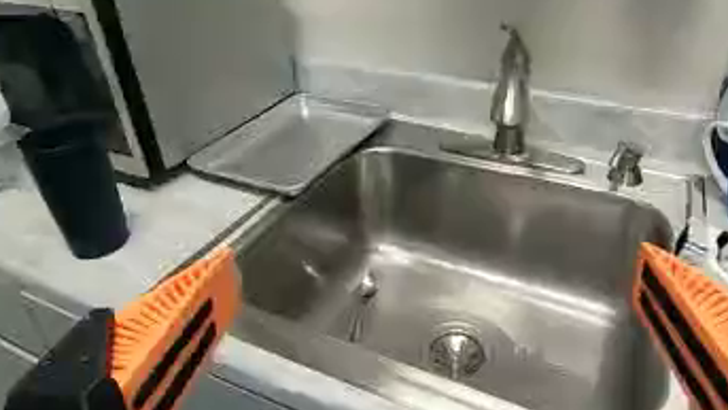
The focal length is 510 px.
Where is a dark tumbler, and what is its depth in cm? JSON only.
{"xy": [64, 156], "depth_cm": 57.9}
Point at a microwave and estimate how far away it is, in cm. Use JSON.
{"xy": [179, 54], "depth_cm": 77.6}
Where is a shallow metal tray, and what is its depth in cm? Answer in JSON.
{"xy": [276, 154], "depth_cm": 86.6}
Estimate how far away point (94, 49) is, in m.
0.665
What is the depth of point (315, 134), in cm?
92.5
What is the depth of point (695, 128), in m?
0.794
